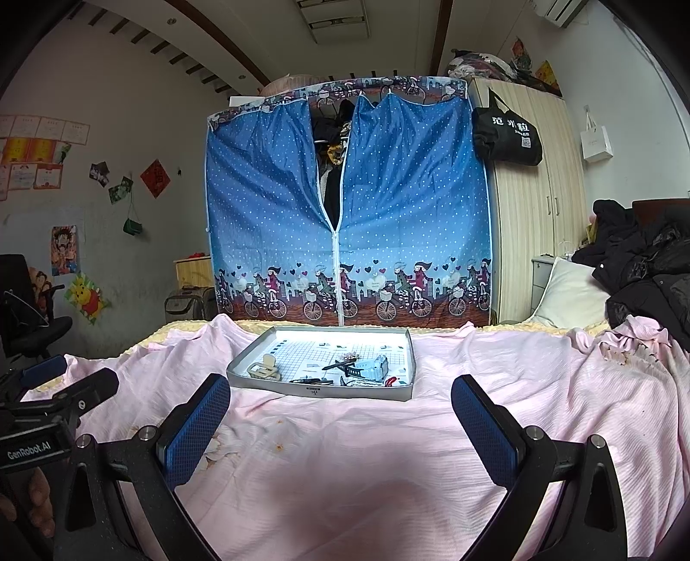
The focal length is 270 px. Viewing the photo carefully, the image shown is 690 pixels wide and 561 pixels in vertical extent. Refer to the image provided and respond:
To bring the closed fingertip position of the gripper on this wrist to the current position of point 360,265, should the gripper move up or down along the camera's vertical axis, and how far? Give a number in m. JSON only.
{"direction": "up", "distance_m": 0.201}

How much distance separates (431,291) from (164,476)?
1244 mm

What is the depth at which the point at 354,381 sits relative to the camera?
0.47 meters

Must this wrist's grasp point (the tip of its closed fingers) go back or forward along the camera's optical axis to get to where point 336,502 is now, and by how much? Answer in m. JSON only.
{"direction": "forward", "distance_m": 0.073}

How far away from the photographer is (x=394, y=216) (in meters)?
1.16

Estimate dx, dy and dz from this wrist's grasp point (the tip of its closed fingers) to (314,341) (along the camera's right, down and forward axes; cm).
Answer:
(-6.5, 6.2, 51.4)

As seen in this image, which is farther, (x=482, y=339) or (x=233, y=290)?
(x=233, y=290)

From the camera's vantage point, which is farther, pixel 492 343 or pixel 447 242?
pixel 447 242

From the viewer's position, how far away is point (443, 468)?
0.24m

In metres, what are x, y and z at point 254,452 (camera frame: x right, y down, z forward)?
(-0.099, 0.173, 0.257)

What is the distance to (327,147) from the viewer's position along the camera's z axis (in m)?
1.21

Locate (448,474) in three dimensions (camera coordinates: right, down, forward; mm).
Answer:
(117, 187, 225)

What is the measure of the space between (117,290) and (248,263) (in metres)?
1.44

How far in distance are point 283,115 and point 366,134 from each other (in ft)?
1.61

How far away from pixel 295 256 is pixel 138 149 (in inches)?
86.63

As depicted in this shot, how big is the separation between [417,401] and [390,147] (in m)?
1.16

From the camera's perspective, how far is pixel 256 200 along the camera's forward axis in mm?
1287

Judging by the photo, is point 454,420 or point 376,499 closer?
point 376,499

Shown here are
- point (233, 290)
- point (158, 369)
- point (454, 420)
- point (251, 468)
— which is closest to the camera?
point (251, 468)

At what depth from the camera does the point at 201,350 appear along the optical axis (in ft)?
1.84

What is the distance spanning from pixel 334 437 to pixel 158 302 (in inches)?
99.50

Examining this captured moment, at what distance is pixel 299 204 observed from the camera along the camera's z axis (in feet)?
4.08

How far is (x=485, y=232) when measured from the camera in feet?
3.72

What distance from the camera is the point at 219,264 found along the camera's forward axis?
1407 millimetres

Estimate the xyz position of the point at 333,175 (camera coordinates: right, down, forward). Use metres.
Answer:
(-0.036, -0.625, 1.217)

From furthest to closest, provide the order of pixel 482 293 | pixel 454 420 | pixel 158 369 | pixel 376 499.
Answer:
1. pixel 482 293
2. pixel 158 369
3. pixel 454 420
4. pixel 376 499

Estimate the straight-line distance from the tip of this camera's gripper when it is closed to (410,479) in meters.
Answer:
0.20
